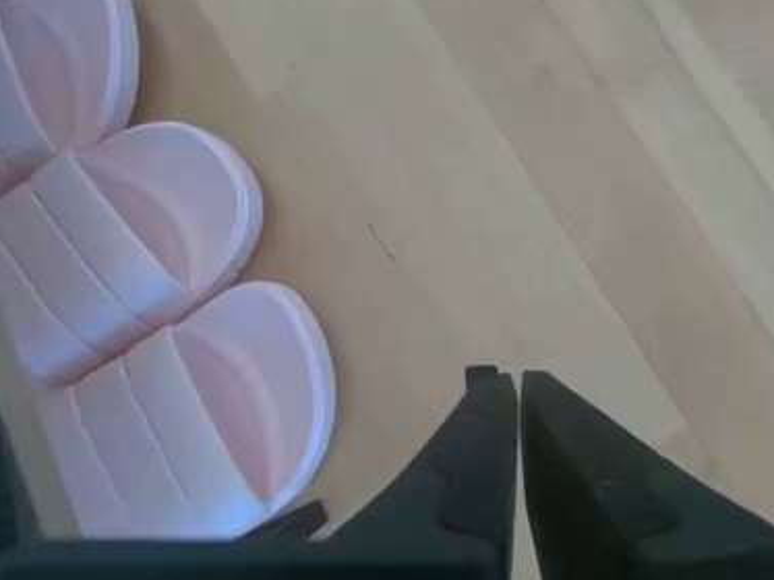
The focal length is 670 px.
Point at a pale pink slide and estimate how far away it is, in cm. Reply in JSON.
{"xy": [187, 429], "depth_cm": 28.3}
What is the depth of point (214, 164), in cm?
30.2
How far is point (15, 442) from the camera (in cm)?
18.1
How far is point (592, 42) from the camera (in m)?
0.302
